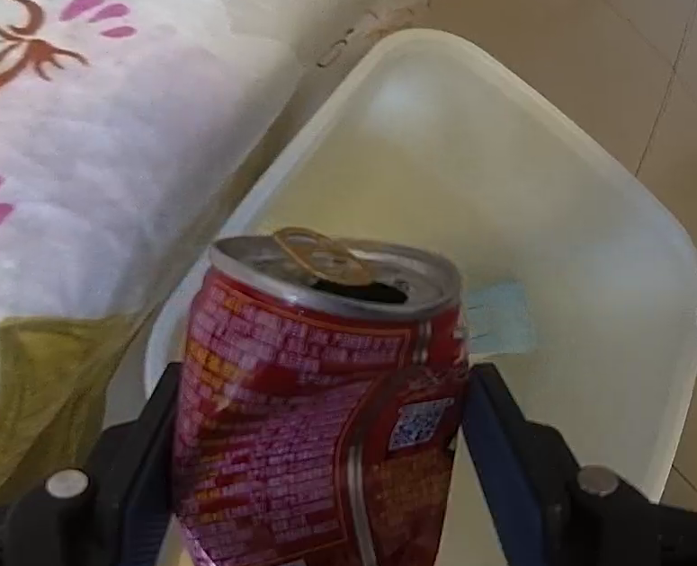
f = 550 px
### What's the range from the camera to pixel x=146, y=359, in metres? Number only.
0.167

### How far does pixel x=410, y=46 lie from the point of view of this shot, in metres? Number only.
0.232

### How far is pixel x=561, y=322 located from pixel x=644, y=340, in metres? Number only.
0.078

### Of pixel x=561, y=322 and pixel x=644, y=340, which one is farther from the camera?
pixel x=561, y=322

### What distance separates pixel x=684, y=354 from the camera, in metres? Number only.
0.244

